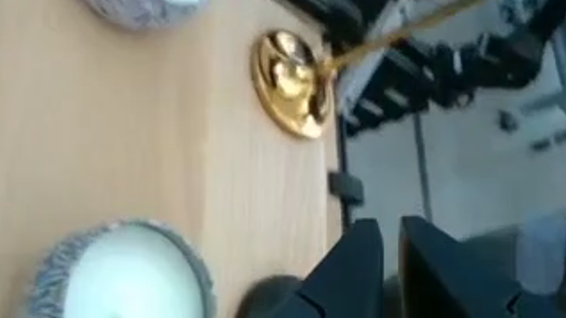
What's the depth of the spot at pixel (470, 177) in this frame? Roughly 2.980 m.
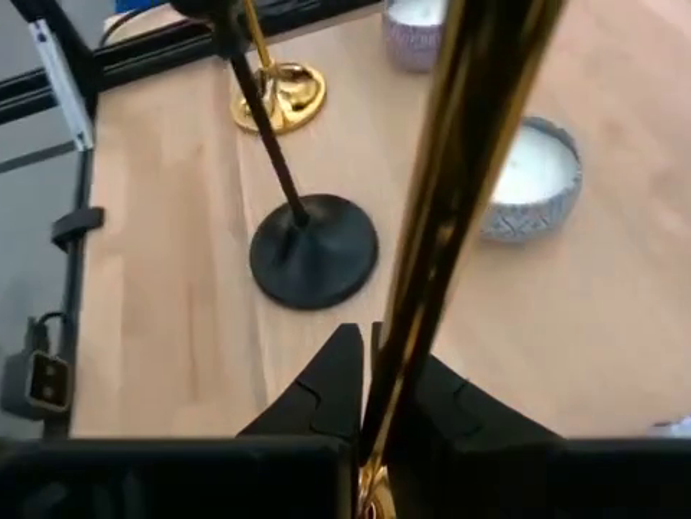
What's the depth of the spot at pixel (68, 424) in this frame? Roughly 0.373 m.
